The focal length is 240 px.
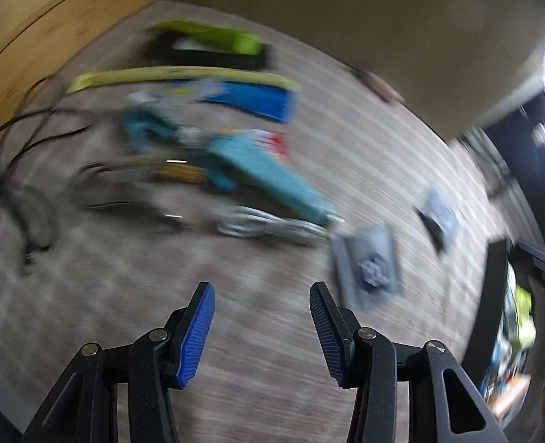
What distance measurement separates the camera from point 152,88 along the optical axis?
0.215 metres

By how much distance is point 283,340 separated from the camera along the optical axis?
0.194 metres

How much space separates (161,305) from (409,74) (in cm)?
43.4

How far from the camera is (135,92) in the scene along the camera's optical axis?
0.680 ft

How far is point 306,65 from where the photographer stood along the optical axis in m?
0.288

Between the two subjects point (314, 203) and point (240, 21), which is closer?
point (314, 203)

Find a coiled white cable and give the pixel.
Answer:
(267, 227)

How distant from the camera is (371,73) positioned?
0.996 feet

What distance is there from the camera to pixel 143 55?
0.739 ft

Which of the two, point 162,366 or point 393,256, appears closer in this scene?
point 162,366

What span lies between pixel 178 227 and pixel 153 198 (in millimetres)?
35

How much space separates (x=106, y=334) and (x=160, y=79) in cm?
26.2

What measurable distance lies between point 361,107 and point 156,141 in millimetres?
266

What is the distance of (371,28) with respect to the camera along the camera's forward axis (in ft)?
0.785

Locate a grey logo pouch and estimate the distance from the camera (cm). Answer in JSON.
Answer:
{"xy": [371, 268], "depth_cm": 23.4}

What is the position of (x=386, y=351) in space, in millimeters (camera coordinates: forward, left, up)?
(65, -38, -42)

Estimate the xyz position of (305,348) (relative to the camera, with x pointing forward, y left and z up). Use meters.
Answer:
(0.197, -0.031, -0.115)

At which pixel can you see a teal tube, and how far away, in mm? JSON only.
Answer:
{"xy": [267, 174], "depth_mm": 201}

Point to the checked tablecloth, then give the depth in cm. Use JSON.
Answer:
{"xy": [129, 272], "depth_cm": 17.1}

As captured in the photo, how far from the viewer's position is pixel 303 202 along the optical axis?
7.94 inches

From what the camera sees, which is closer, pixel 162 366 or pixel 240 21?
pixel 162 366
